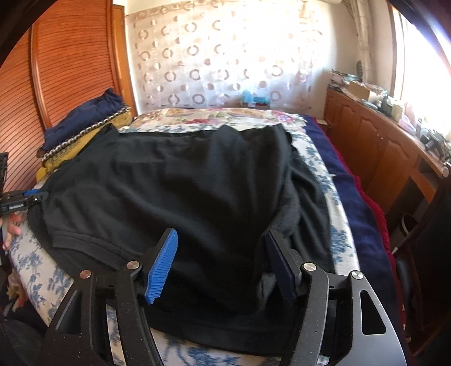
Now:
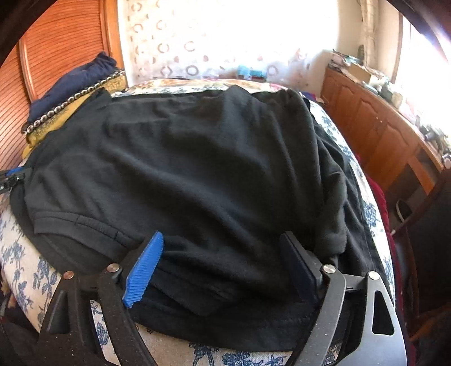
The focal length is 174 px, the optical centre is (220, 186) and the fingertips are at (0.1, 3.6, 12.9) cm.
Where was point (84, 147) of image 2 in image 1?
[95, 180]
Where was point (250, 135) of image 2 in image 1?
[227, 176]
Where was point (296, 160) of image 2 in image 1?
[262, 198]
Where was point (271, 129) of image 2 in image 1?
[246, 170]
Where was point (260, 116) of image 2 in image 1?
[240, 157]
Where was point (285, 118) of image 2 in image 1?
[263, 156]
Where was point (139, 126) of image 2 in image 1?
[141, 166]
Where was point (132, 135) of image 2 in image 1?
[135, 173]
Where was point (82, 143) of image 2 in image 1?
[93, 176]
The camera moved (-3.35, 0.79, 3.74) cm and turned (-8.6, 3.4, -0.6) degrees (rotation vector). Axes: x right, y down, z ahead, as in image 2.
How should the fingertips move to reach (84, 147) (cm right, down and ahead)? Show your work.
Same point in image 1: (95, 180)
Lens distortion: too large to triangulate
Depth ≈ 18.3 cm
Right of the camera ≈ -19.0 cm
Down from the camera ≈ -5.5 cm
From the fingertips = (right, down, depth) - fingertips = (-19.0, -5.5, 18.3) - (0.1, 3.6, 12.9) = (-19.1, -9.1, 5.4) cm
Is that point where the fingertips would close? no
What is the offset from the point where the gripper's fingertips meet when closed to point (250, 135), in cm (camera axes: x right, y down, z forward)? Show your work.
Same point in image 1: (227, 176)
Lens distortion: small
Corrected for the turn = (227, 176) rotated by (8.6, -3.4, 0.6) degrees = (217, 149)
Parallax in x = 217 - 250 = -33 px
Pixels from centre = 217 - 220 = -3 px
Depth = (focal length × move right - pixels from centre × move ahead) / parallax = (174 × (-3.35) - (-3) × 3.74) / (-33) = (-582.9 - (-11.22)) / (-33) = -571.68 / (-33) = 17.3 cm
Right of the camera ≈ 3.1 cm
Down from the camera ≈ -5.3 cm
From the fingertips = (right, down, depth) - fingertips = (3.1, -5.3, 17.3) - (0.1, 3.6, 12.9) = (3.0, -8.9, 4.4) cm
Is that point where the fingertips would close? no
